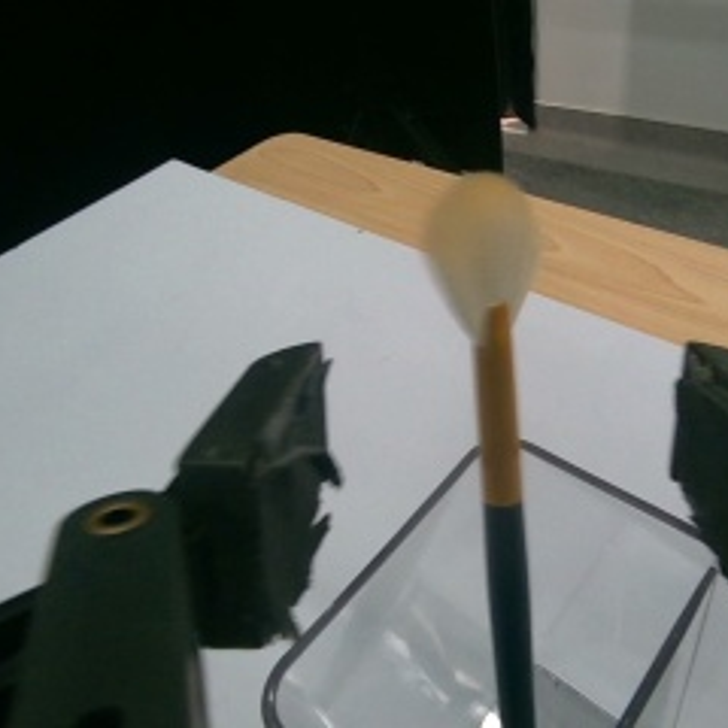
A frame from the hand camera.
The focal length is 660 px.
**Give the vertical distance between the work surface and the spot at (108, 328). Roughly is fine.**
0 centimeters

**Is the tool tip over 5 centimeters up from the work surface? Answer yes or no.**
yes

